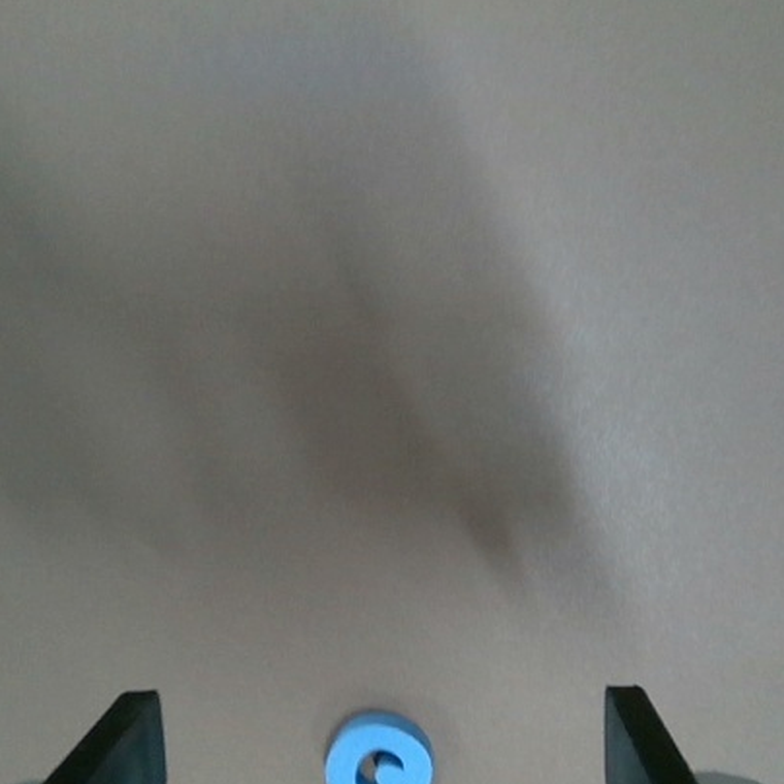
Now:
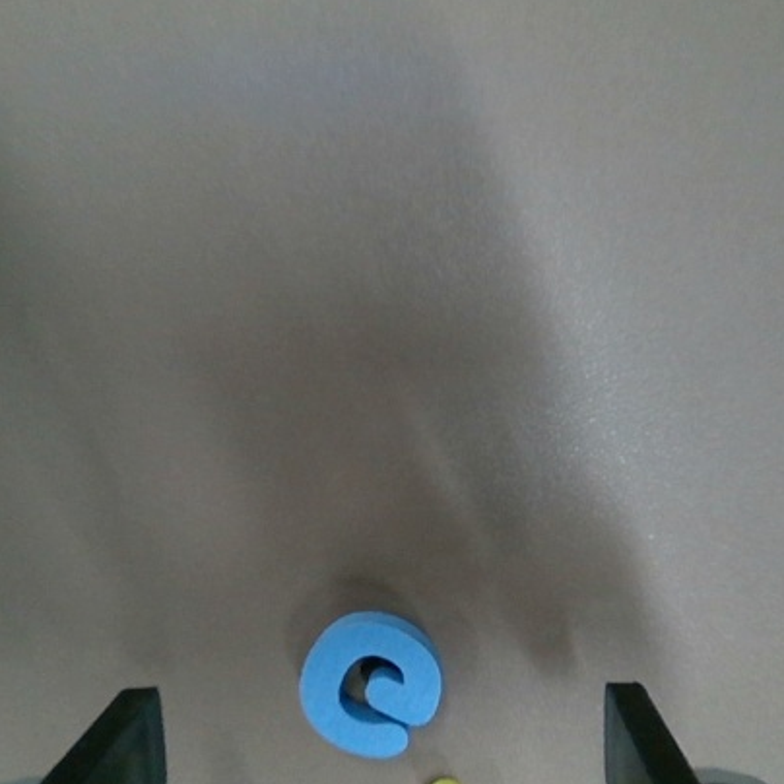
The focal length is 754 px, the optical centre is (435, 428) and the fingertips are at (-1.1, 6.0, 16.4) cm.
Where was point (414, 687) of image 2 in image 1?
[412, 771]
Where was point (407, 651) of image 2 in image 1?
[404, 745]
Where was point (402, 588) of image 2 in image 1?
[399, 695]
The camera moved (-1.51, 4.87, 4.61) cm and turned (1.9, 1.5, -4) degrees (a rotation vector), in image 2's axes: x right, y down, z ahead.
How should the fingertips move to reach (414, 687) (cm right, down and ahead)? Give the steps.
Match in image 1: (412, 771)
Lens distortion: small
With the camera's turn undone = (412, 771) rotated by (-1.9, -1.5, 4) degrees = (367, 799)
Shift in y = 799 − 687 = 112 px
Pixels from centre = 799 − 428 = 371 px
Depth = (focal length × move down − pixels from centre × move ahead) / shift = (754 × 4.87 − 371 × 4.61) / 112 = (3671.98 − 1710.31) / 112 = 1961.67 / 112 = 17.5 cm
Right of the camera = (x − centre x) × depth / focal length = (414 − 435) × 17.5 / 754 = -0.5 cm
Down from the camera = (y − centre y) × depth / focal length = (687 − 428) × 17.5 / 754 = 6.0 cm
From the fingertips = (right, down, depth) − fingertips = (-0.5, 6.0, 17.5) − (-1.1, 6.0, 16.4) = (0.6, 0.0, 1.1) cm
Is that point where the fingertips would close? maybe
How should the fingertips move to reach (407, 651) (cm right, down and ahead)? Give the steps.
Match in image 1: (404, 745)
Lens distortion: small
With the camera's turn undone = (404, 745) rotated by (-1.9, -1.5, 4) degrees = (360, 772)
Shift in y = 772 − 651 = 121 px
Pixels from centre = 772 − 428 = 344 px
Depth = (focal length × move down − pixels from centre × move ahead) / shift = (754 × 4.87 − 344 × 4.61) / 121 = (3671.98 − 1585.84) / 121 = 2086.14 / 121 = 17.2 cm
Right of the camera = (x − centre x) × depth / focal length = (407 − 435) × 17.2 / 754 = -0.6 cm
Down from the camera = (y − centre y) × depth / focal length = (651 − 428) × 17.2 / 754 = 5.1 cm
From the fingertips = (right, down, depth) − fingertips = (-0.6, 5.1, 17.2) − (-1.1, 6.0, 16.4) = (0.5, -0.9, 0.8) cm
Is that point where the fingertips would close? maybe
